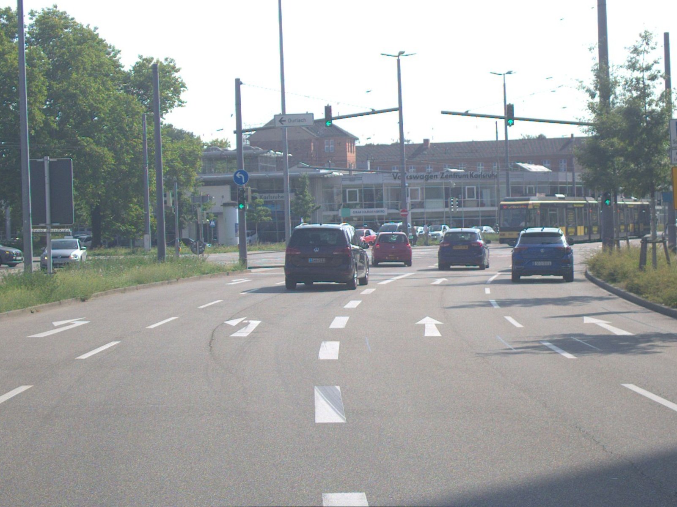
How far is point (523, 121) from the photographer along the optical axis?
2144 inches

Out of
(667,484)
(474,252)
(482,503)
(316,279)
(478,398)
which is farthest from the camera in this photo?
(474,252)

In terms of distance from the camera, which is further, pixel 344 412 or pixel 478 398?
pixel 478 398

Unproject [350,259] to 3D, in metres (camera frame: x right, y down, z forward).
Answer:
(0.30, 0.15, 37.17)

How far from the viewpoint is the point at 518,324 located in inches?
951

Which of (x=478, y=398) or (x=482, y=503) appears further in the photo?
(x=478, y=398)

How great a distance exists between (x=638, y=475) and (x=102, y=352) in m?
10.6

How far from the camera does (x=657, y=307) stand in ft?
94.5

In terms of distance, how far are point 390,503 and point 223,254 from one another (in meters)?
44.1

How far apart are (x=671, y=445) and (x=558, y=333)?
460 inches

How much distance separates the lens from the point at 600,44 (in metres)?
46.6

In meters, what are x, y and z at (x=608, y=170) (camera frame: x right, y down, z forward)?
(8.79, -2.70, 47.19)

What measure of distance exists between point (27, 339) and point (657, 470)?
1308 cm

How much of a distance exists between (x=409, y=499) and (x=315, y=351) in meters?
10.6

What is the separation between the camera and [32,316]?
26.7 metres

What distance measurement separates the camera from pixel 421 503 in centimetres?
825

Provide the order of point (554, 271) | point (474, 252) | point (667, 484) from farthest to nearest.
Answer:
point (474, 252) > point (554, 271) > point (667, 484)

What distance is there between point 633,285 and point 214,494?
27950 millimetres

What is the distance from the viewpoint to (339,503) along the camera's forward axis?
8252 millimetres

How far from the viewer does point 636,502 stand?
836 centimetres

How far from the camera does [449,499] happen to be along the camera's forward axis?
844 cm

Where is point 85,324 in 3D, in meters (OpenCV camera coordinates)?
(-4.23, 1.18, 24.17)

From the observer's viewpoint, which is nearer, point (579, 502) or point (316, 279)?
point (579, 502)
